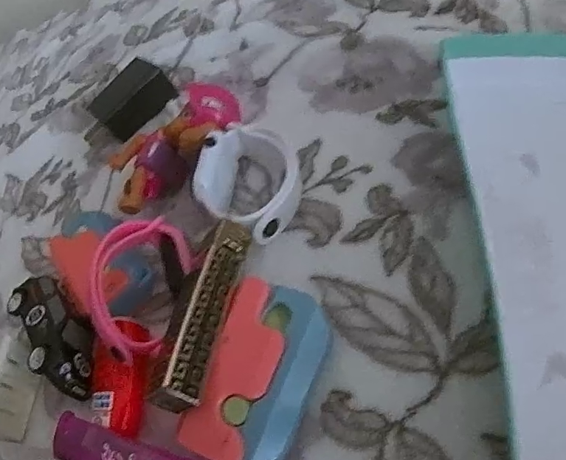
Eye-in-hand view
<question>Estimate depth: pixel 312,416. Report lengths in centimeters. Reply in plain English.</question>
<answer>The distance between the lens and pixel 312,416 is 15.7 cm.</answer>
<question>distance from camera to pixel 400,137? Report lengths in centimeters. Reply in plain English.</question>
<answer>The estimated depth of pixel 400,137 from the camera is 21.8 cm.</answer>
<question>Depth estimate for pixel 211,191, please. Report lengths in centimeters. Reply in plain English.</question>
<answer>The range from the camera to pixel 211,191 is 20.0 cm.</answer>
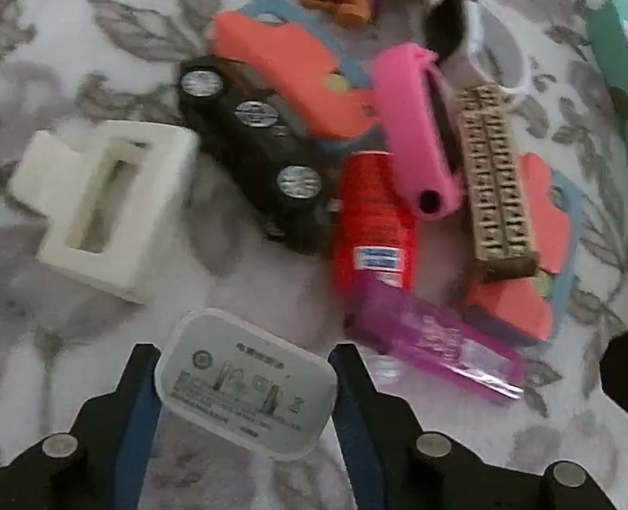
<question>Estimate depth: pixel 392,202. Report lengths in centimeters. Reply in plain English.</question>
<answer>The distance between the lens and pixel 392,202 is 15.3 cm.</answer>
<question>distance from camera to pixel 298,66? Report lengths in centimeters. Reply in plain English.</question>
<answer>The estimated depth of pixel 298,66 from the camera is 15.7 cm.</answer>
<question>Depth estimate for pixel 479,340, please. Report lengths in centimeters. Reply in plain English.</question>
<answer>The range from the camera to pixel 479,340 is 14.7 cm.</answer>
